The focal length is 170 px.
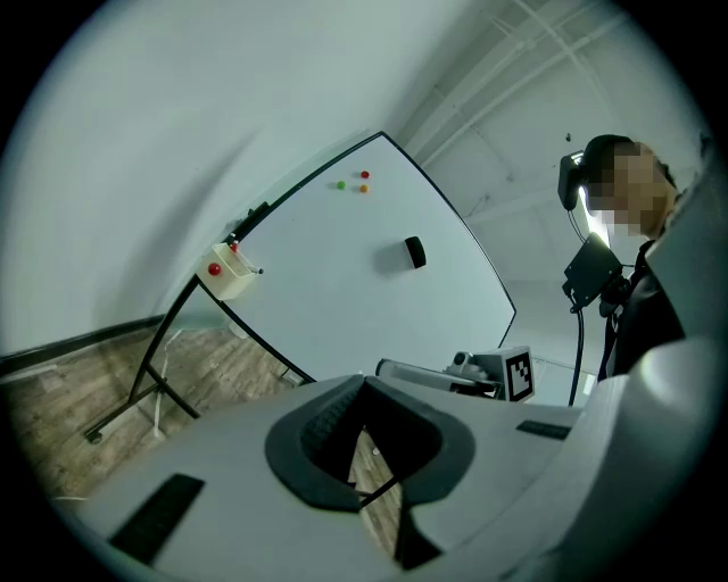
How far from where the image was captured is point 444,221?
24.02 inches

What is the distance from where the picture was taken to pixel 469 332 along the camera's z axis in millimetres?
650

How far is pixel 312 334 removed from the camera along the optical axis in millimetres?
493

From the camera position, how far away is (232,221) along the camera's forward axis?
2.922 feet

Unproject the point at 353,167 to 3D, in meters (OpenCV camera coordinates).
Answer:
(-0.033, -0.426, 0.520)

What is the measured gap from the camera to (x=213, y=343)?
1179mm

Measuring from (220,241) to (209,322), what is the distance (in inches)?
32.89

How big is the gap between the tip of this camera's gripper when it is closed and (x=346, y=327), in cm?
41.7

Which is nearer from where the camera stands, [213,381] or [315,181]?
[315,181]

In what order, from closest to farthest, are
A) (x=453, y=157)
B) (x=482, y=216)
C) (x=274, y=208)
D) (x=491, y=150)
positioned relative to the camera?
(x=274, y=208) < (x=491, y=150) < (x=453, y=157) < (x=482, y=216)

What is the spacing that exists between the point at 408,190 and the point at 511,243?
2545 millimetres

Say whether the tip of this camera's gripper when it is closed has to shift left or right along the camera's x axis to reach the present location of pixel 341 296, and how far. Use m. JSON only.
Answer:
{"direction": "left", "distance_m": 0.071}

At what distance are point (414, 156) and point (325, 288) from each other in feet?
8.265

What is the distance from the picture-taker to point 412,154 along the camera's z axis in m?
1.938

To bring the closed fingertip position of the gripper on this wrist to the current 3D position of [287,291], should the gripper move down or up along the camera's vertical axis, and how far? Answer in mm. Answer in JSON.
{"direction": "up", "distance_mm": 50}

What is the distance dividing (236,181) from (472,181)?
2.600 meters

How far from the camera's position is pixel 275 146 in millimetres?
678

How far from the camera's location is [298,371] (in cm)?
48.4

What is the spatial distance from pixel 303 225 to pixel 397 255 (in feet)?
1.029

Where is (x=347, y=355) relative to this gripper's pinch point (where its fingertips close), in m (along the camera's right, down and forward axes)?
(-0.056, 0.151, 0.410)

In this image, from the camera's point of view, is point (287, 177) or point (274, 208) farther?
point (287, 177)

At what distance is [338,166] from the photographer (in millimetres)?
507

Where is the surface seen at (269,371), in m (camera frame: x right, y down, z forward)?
(-0.985, 0.852, 1.580)

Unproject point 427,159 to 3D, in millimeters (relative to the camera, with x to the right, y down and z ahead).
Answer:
(891, -1814, 1956)

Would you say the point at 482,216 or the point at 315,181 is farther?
the point at 482,216

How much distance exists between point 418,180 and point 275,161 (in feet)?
2.651

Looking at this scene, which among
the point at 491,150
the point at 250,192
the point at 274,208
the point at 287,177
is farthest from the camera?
the point at 491,150
